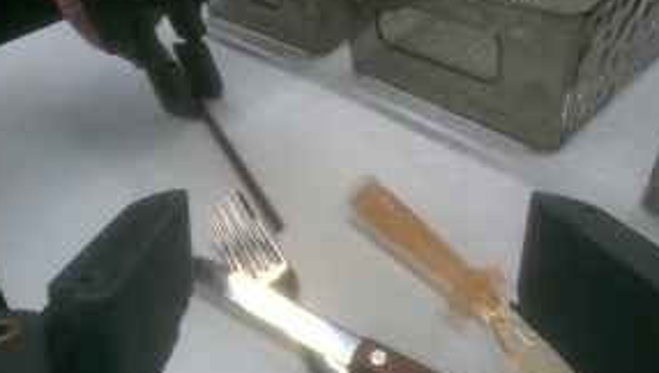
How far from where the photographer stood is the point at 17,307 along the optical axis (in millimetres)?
241

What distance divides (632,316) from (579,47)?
180 mm

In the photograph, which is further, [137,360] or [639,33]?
[639,33]

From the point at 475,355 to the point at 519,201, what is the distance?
8.5 cm

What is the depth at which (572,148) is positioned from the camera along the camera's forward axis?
264 mm

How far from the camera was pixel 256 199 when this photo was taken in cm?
27.1

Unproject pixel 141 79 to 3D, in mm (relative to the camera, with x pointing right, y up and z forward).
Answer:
(-147, 84, 387)

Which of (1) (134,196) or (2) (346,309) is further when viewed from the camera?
(1) (134,196)

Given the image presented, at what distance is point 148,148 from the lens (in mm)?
321

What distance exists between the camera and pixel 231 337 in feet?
0.697

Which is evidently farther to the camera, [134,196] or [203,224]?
[134,196]

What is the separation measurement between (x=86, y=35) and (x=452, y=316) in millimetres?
250

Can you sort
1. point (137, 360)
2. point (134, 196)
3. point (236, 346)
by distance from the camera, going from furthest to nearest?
point (134, 196)
point (236, 346)
point (137, 360)

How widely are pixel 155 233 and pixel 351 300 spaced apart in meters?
0.150

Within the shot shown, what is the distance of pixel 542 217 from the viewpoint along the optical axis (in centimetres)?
9.5

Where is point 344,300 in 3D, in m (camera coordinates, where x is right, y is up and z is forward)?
(0.006, -0.050, 0.219)

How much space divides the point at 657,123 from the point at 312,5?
218 millimetres

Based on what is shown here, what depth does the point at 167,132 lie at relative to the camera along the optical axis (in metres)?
0.330

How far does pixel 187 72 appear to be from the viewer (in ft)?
1.114

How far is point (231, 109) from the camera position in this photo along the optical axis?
1.114 ft

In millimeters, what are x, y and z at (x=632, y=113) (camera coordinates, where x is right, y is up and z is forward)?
(164, 39, 277)

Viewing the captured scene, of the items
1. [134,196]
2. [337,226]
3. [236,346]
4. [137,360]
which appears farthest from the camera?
[134,196]

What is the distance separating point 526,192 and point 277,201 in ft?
0.413
